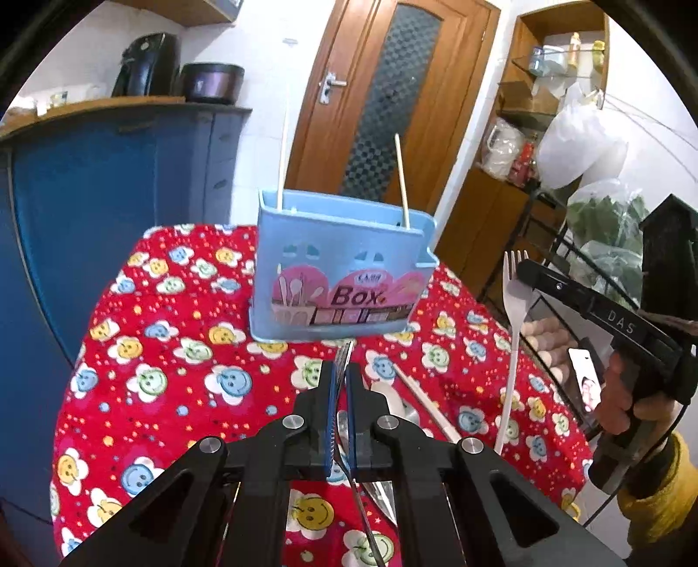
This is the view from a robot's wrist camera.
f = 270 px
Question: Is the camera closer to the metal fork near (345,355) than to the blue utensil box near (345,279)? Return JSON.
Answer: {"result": true}

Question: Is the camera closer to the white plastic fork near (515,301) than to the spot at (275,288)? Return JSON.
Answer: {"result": true}

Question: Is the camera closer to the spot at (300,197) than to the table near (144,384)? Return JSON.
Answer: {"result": false}

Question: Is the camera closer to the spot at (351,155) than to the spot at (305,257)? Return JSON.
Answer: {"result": false}

